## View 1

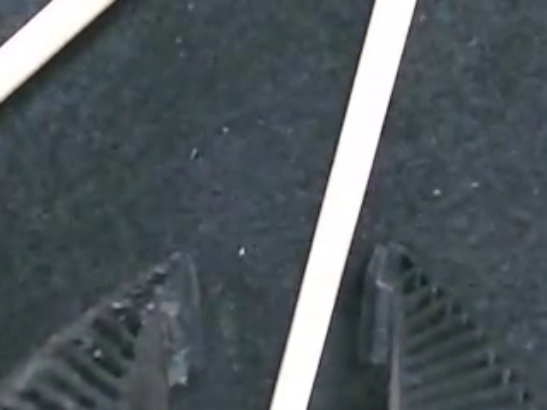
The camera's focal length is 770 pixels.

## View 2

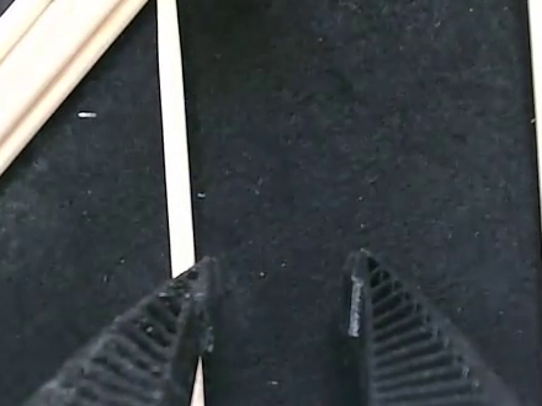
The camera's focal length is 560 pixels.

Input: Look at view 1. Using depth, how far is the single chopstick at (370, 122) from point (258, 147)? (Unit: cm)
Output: Approximately 1.8 cm.
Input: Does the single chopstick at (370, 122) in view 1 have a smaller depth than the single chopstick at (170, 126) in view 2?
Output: Yes.
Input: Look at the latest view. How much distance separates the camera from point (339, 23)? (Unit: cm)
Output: Approximately 14.4 cm.
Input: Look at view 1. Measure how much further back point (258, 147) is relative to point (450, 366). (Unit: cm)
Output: Approximately 2.0 cm.
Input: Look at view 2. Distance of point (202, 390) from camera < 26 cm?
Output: Yes.
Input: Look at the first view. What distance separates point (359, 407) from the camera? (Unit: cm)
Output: Approximately 13.0 cm.
